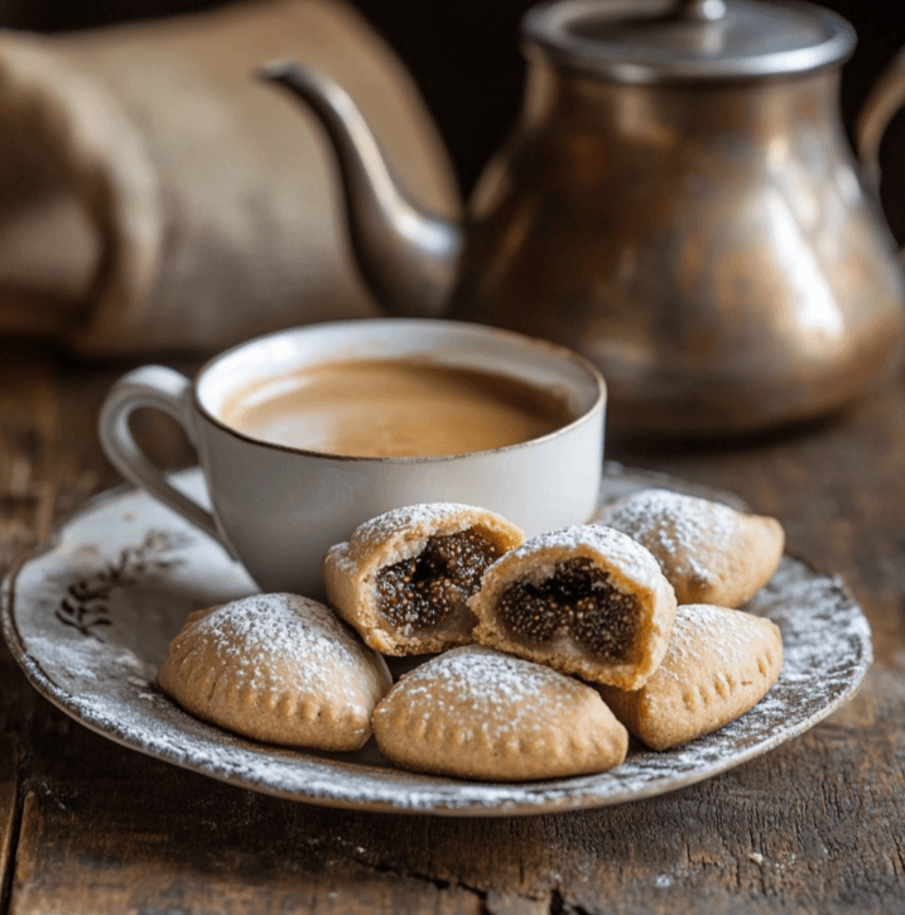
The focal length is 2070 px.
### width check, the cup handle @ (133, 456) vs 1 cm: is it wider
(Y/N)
Y

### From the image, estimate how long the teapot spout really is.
8.6 cm

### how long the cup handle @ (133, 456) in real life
5.0 cm

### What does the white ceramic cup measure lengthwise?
11.1 cm

